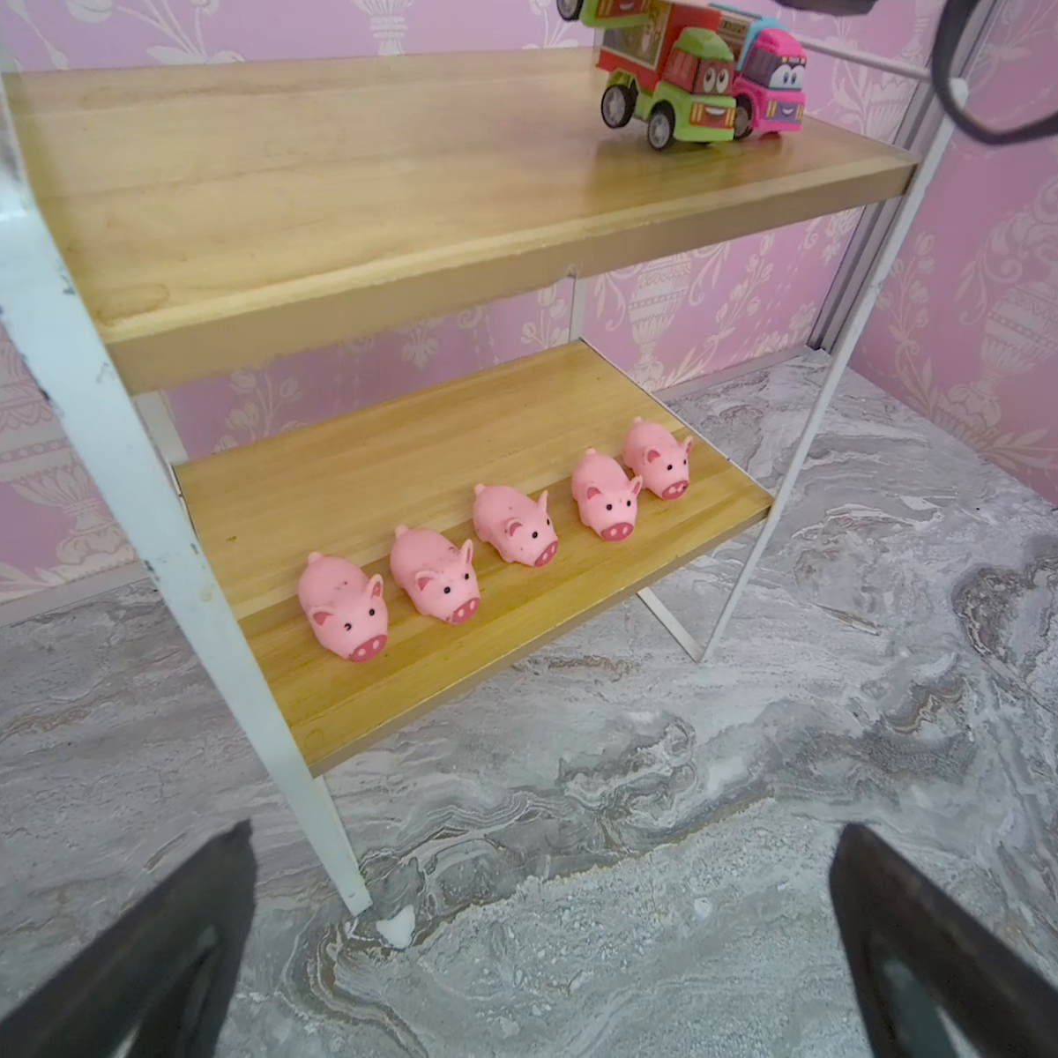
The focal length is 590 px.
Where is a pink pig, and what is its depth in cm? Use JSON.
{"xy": [340, 597], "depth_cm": 25.4}
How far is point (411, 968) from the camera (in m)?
0.324
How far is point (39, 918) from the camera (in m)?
0.326
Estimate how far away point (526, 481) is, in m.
0.349
